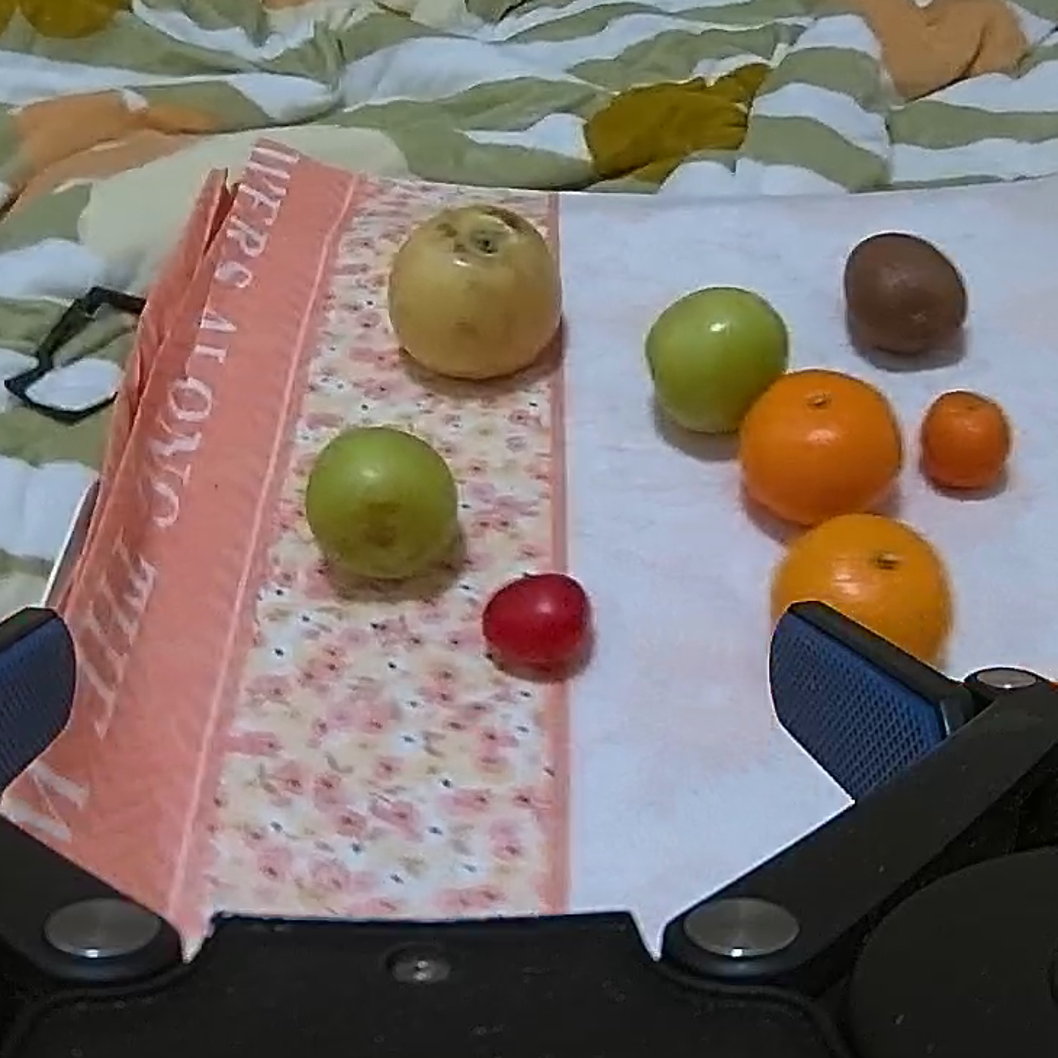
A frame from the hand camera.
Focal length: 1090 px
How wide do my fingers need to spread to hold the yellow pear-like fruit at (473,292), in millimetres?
The estimated width of the yellow pear-like fruit at (473,292) is 69 mm.
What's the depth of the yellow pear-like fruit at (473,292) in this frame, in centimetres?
The yellow pear-like fruit at (473,292) has a depth from the camera of 42.0 cm.
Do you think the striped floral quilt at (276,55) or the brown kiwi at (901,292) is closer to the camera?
From the camera's viewpoint, the closer of the striped floral quilt at (276,55) and the brown kiwi at (901,292) is the brown kiwi.
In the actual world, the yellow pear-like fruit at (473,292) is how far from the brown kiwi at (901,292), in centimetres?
A string stretched from the yellow pear-like fruit at (473,292) to the brown kiwi at (901,292) would measure 17.3 cm.
